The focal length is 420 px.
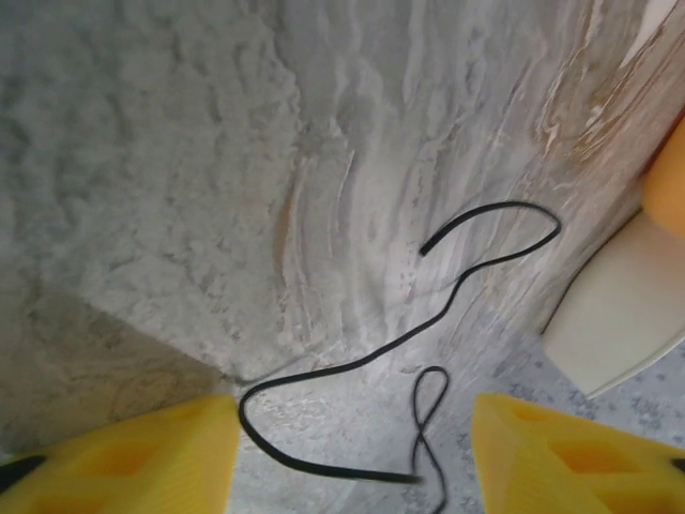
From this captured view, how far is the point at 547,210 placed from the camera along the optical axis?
16.1 cm

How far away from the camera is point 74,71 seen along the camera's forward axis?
0.04 metres

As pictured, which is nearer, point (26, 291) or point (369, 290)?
point (26, 291)

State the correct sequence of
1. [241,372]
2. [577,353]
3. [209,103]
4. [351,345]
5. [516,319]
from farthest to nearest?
[577,353] > [516,319] > [351,345] > [241,372] > [209,103]

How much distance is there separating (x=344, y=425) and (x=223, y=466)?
0.351ft

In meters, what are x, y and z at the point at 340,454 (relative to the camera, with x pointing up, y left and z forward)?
(-0.101, 0.004, 0.214)

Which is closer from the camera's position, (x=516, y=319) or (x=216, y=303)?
(x=216, y=303)

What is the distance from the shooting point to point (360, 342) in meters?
0.12

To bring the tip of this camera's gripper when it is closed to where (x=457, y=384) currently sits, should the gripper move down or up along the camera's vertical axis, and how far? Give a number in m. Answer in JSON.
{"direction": "down", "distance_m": 0.060}

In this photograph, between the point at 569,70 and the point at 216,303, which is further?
the point at 569,70

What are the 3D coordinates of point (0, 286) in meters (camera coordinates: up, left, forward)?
(-0.003, 0.038, 0.045)

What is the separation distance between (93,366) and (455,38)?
7.4 cm

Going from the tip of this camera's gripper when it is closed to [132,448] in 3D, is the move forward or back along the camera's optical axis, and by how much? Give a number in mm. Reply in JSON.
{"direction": "back", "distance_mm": 22}

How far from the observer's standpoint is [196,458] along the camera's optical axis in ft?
0.23

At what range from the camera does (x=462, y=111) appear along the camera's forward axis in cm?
8.0

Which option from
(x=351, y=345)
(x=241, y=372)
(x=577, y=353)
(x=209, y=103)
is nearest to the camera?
(x=209, y=103)

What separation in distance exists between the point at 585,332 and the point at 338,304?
0.33 metres

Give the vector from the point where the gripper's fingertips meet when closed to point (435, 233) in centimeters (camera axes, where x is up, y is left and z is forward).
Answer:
(4.1, -2.1, 1.6)

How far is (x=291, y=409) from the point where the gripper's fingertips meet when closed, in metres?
0.04

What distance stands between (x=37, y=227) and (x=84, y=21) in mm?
21

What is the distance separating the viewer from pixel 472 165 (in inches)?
3.80

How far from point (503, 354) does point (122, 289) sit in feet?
1.22

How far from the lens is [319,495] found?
0.829 feet

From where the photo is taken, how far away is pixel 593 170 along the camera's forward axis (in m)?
0.17

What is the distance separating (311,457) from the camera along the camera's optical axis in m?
0.18

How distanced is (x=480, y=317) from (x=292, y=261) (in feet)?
0.51

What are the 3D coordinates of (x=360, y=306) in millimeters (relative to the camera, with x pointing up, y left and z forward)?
(-13, -3, 108)
